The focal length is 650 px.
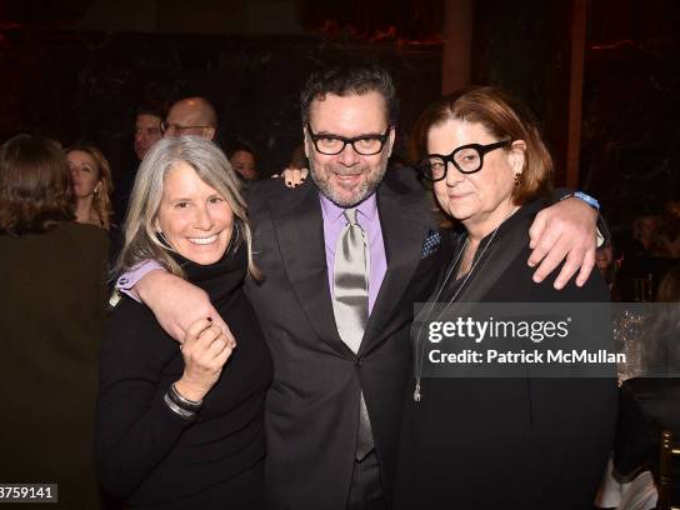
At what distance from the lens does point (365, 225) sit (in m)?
1.94

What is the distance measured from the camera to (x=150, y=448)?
137cm

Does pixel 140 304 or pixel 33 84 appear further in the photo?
pixel 33 84

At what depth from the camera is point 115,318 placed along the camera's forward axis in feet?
4.89

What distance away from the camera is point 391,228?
1.91 meters

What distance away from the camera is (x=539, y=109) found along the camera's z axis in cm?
544

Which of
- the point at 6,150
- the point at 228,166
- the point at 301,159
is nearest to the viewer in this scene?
the point at 228,166

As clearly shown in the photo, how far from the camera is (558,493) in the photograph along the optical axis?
1.44m

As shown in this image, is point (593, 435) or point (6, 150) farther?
point (6, 150)

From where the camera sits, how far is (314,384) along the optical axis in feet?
5.87

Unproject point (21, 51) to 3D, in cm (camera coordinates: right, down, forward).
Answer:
(-311, -199, 639)

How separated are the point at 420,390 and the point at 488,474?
0.25 metres

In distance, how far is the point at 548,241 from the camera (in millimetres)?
1492

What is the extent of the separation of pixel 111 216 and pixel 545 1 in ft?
12.6

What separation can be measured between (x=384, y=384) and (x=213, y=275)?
56 centimetres

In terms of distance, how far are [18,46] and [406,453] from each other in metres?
6.30

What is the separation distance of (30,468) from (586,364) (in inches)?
77.7

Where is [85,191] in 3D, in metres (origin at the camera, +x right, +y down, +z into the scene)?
(-1.45, -0.36, 3.71)

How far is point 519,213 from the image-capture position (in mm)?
1621

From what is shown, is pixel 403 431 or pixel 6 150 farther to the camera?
pixel 6 150

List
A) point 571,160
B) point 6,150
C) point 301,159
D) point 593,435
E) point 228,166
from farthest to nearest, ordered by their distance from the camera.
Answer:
point 571,160, point 301,159, point 6,150, point 228,166, point 593,435

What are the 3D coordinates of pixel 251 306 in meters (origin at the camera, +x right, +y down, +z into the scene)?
(-0.24, 0.14, 1.77)

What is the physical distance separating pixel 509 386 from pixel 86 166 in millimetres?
2991
